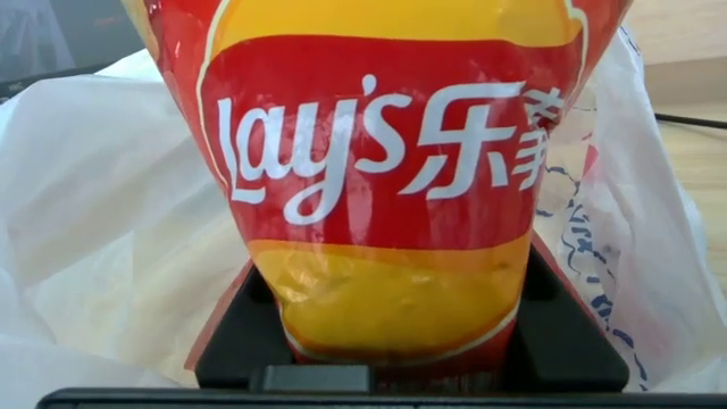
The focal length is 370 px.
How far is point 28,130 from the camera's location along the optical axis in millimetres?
120

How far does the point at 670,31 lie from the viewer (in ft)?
1.316

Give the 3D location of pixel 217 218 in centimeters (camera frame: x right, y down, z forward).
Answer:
(-8.4, 0.8, 21.8)

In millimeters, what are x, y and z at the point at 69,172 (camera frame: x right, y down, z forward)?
(-106, -12, 136)

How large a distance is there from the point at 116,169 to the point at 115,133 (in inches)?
0.58

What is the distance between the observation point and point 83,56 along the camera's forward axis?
443 millimetres

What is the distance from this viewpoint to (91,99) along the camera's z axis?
14.4 cm

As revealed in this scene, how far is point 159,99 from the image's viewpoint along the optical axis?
166mm

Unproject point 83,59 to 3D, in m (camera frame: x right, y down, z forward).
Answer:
(-0.332, -0.173, 0.444)

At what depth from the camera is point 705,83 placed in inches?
13.94

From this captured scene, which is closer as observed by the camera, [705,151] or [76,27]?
[705,151]

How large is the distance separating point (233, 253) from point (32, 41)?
1.409 ft

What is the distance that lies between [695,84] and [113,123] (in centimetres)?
47.3

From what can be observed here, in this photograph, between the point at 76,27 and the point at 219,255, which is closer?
the point at 219,255

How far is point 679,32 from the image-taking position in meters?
0.399

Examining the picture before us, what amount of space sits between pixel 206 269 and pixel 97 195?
0.253 ft

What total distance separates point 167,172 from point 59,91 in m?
0.054

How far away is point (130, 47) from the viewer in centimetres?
43.4

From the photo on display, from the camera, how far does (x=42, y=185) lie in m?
0.128
